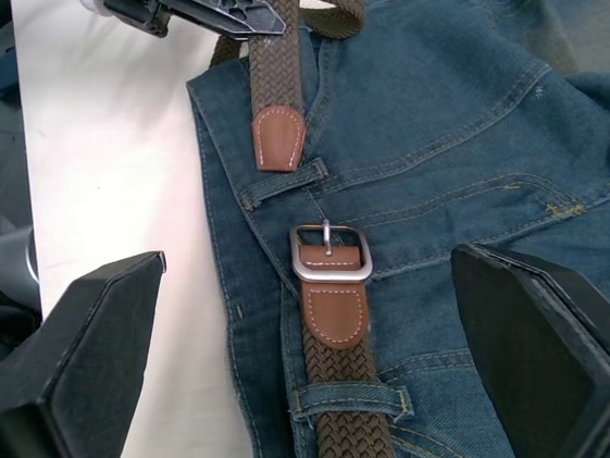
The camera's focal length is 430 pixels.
Operator: Check whether the distance from the camera to the point at (305, 213) exceeds 40 centimetres.
Robot: No.
Operator: If I'm looking through this camera, how far away is the point at (153, 20), in cm?
Robot: It's roughly 22.7 centimetres from the lens.
Operator: Find the depth of the point at (351, 259). I need it in cm.
Robot: 21.5 centimetres, roughly.
Operator: From where the camera is, is the point at (124, 405) the more distant one compared to the point at (394, 330)?
Robot: No.
Operator: How far is the point at (259, 130) from me, looking through this camera, in cm?
Robot: Its depth is about 24.0 centimetres.
Operator: Find the depth of the point at (325, 239). I need it in cm.
Robot: Depth: 22.4 centimetres.
Operator: I'd like to know the distance between the point at (259, 130) and the point at (124, 405). I need it in cm.
Robot: 18.6 centimetres or so.
